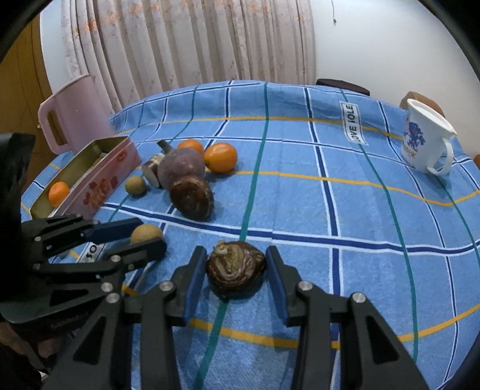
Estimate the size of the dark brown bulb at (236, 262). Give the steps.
Actual size ≈ 3.5 cm
Endpoints: (216, 287), (251, 245)
Size in pixels = √((251 - 216)² + (287 - 245)²) = 55 px
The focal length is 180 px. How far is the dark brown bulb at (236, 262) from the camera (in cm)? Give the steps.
Distance = focal length · actual size / size in pixels = 180 · 3.5 / 55 = 11.5 cm
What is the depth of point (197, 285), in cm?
8.9
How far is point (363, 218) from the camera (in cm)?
13.9
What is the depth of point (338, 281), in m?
0.108
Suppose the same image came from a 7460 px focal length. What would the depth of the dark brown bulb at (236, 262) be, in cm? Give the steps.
Distance = focal length · actual size / size in pixels = 7460 · 3.5 / 55 = 474.7 cm
